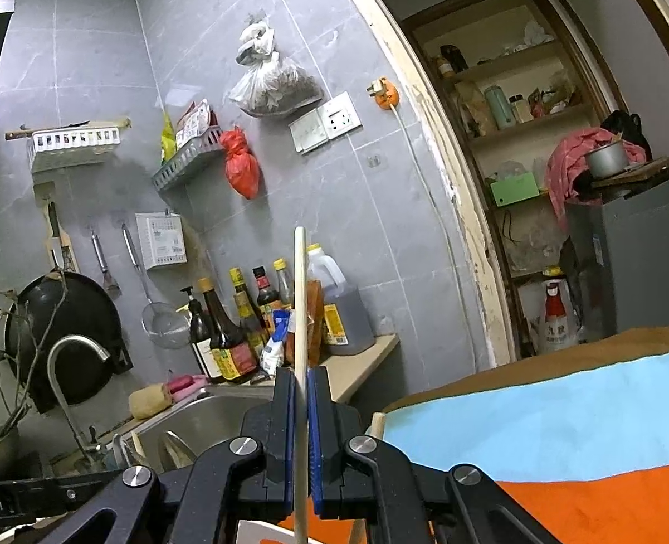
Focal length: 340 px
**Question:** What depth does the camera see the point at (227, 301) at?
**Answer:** About 94 cm

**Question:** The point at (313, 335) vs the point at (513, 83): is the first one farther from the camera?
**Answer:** No

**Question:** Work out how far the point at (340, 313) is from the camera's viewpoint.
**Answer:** About 72 cm

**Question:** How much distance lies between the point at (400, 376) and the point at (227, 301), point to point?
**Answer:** About 52 cm

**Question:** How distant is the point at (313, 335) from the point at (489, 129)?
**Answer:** About 160 cm

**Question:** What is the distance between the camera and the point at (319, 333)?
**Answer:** About 73 cm

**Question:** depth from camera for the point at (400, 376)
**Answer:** About 79 cm

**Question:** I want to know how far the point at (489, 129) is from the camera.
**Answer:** About 165 cm

